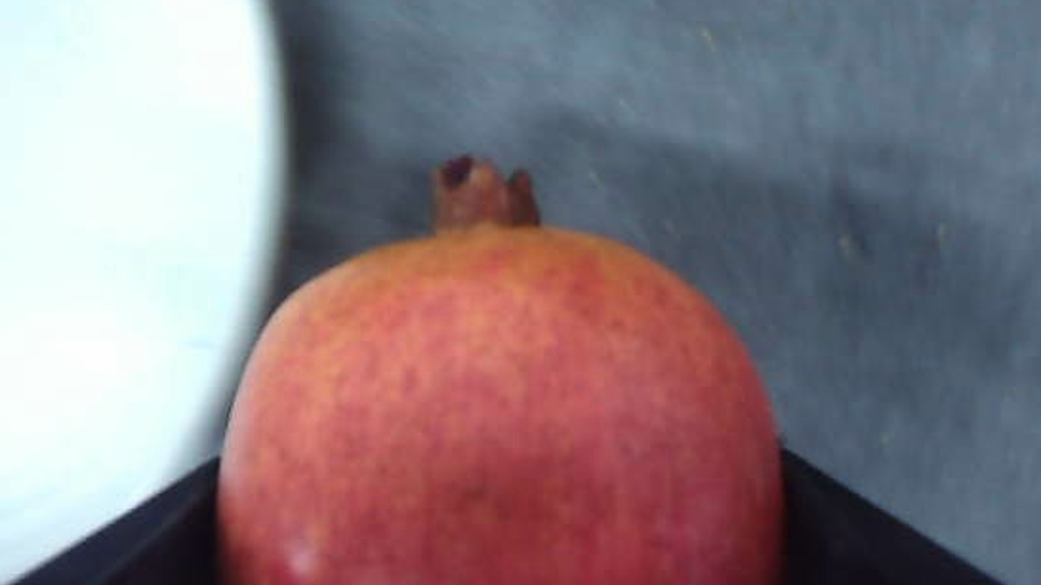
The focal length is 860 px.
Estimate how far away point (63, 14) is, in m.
0.19
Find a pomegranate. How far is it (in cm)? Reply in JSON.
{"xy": [502, 490], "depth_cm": 8.6}
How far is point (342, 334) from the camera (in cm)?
9.8
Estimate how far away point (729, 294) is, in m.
0.17
